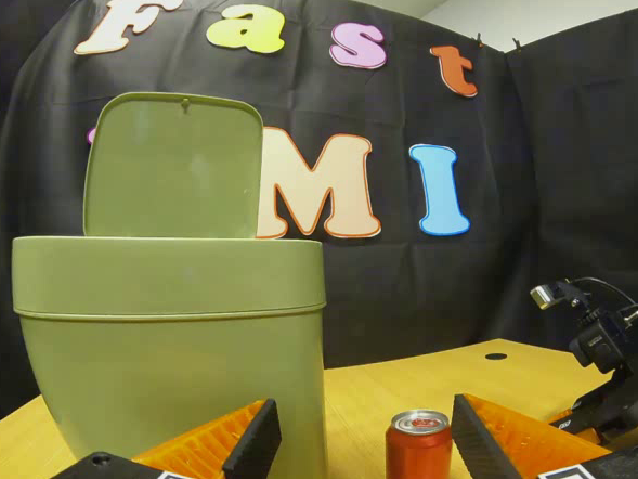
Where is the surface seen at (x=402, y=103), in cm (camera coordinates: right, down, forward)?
(22.5, -43.9, 89.1)

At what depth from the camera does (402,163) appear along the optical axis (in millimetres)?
862

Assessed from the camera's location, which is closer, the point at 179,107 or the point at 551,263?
the point at 179,107

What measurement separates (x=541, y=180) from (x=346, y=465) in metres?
1.03

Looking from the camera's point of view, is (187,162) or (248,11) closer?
(187,162)

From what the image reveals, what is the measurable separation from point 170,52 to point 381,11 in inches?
28.19

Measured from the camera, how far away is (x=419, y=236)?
85.0 cm

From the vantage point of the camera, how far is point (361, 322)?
0.78 metres

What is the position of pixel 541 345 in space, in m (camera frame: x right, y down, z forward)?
(0.698, 0.384, 0.890)

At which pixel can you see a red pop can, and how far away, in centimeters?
(419, 458), 20.7 centimeters

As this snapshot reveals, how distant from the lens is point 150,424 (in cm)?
13.2

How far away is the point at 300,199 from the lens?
77.0 cm

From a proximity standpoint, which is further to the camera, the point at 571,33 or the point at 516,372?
the point at 571,33

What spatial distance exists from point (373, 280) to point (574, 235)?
0.61m

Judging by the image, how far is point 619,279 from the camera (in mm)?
655

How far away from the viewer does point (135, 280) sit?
5.15 inches

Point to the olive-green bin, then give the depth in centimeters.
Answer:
(174, 372), 13.7 centimeters

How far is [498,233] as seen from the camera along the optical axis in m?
0.92

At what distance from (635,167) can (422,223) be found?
0.66m
